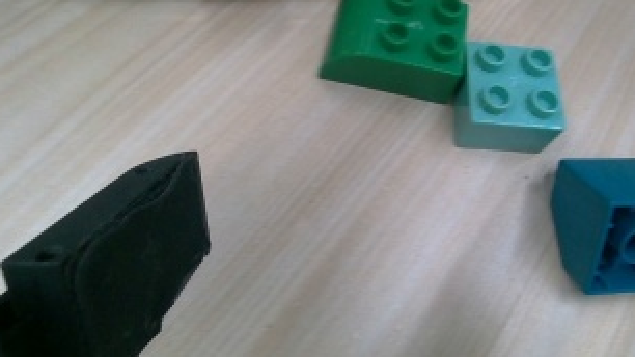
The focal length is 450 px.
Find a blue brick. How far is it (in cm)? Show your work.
Location: (602, 191)
Edge pixels: (601, 161), (612, 291)
Size in pixels = sqrt((612 - 601)^2 + (291 - 161)^2) = 130 px
True size: about 4.0 cm
Distance from the camera = focal length * true size / size in pixels = 450 * 4.0 / 130 = 13.8 cm
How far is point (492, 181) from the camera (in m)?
0.155
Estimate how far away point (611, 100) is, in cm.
17.6
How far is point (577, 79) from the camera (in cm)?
17.9
